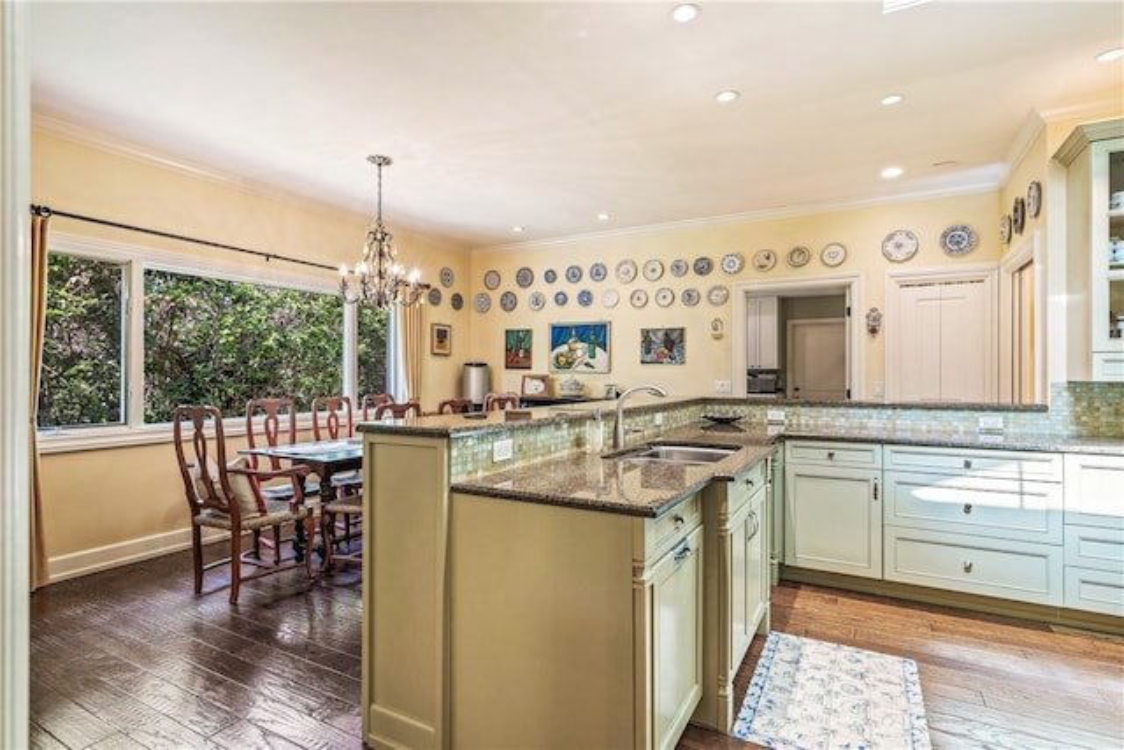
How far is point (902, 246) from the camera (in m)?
4.840
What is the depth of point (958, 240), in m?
4.617
